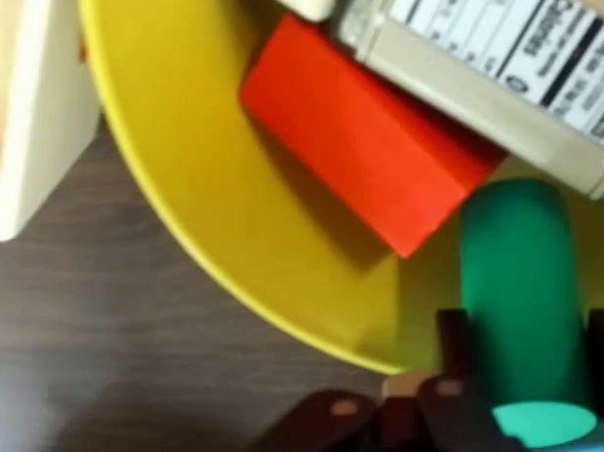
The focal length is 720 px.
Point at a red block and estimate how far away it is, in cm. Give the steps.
Location: (393, 156)
Opposite edges: (251, 71), (458, 207)
Span in the image = sqrt((458 - 251)^2 + (207 - 71)^2) = 248 px
Physical span: about 5.8 cm
Distance from the camera = focal length * physical span / span in the image = 720 * 5.8 / 248 = 16.8 cm
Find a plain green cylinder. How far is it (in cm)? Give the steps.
Location: (519, 265)
Opposite edges: (506, 181), (540, 446)
Span in the image = sqrt((540 - 506)^2 + (446 - 181)^2) = 267 px
Physical span: about 6.6 cm
Distance from the camera = focal length * physical span / span in the image = 720 * 6.6 / 267 = 17.8 cm
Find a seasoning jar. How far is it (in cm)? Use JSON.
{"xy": [528, 26], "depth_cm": 13.8}
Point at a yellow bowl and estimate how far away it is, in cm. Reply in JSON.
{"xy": [306, 278], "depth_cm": 17.8}
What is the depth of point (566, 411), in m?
0.146
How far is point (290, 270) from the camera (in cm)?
17.5
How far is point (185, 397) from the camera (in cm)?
28.2
